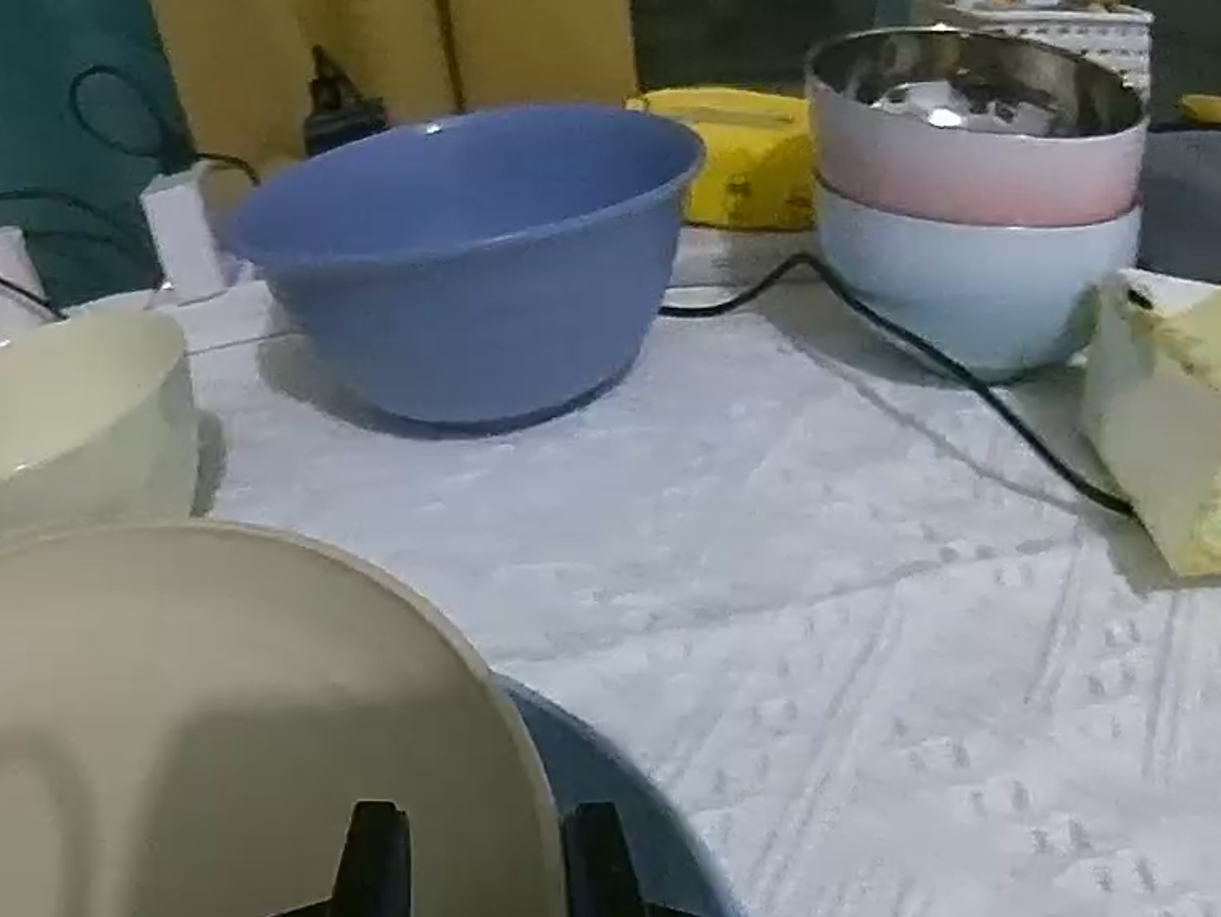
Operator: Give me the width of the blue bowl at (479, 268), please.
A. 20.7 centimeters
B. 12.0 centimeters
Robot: B
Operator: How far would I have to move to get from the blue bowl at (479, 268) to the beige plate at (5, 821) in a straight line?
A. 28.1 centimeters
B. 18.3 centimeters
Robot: B
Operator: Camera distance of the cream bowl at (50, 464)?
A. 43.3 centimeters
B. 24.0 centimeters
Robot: B
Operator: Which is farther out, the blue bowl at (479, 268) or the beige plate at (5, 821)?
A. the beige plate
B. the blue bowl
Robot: B
